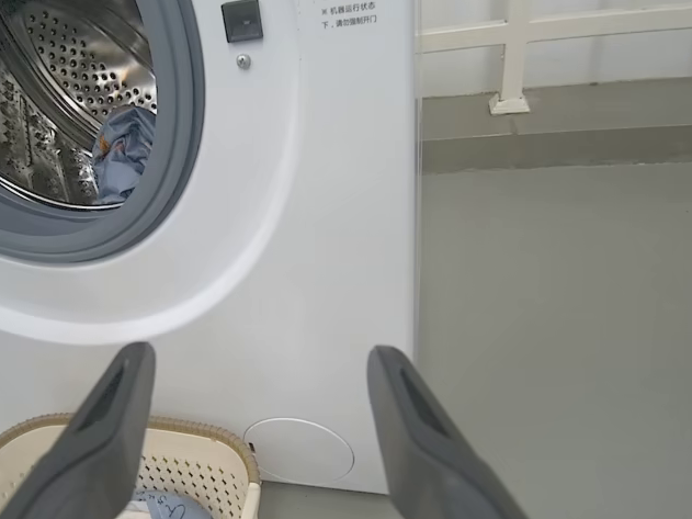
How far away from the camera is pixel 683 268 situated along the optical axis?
0.795 meters

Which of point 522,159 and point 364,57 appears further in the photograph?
point 522,159

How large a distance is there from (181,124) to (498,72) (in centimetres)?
88.1

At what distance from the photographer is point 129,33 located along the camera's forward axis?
594 mm

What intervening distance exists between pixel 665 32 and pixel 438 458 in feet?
4.056

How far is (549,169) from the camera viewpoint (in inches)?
41.45

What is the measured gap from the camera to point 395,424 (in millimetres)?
91

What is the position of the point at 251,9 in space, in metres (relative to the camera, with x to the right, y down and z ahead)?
(-0.051, -0.135, 0.293)

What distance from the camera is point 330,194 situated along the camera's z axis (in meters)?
0.337

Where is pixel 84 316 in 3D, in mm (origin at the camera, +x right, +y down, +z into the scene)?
(-228, 50, 447)

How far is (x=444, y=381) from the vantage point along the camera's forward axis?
65.1cm

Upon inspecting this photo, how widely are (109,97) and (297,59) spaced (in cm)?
43.8

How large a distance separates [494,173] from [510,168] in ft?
0.095

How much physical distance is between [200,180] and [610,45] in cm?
101.3

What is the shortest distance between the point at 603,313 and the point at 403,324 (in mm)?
438

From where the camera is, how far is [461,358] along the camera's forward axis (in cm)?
68.4

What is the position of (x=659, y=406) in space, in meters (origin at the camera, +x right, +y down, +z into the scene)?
(0.311, 0.149, 0.611)

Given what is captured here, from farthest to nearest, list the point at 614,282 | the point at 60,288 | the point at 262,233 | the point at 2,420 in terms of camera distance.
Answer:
the point at 614,282, the point at 2,420, the point at 60,288, the point at 262,233

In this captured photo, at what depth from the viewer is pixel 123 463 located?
76mm

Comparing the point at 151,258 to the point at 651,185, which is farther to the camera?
the point at 651,185

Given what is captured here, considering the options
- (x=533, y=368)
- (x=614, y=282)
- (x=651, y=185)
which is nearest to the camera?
(x=533, y=368)

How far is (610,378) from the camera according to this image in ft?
2.123

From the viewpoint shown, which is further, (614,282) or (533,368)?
(614,282)
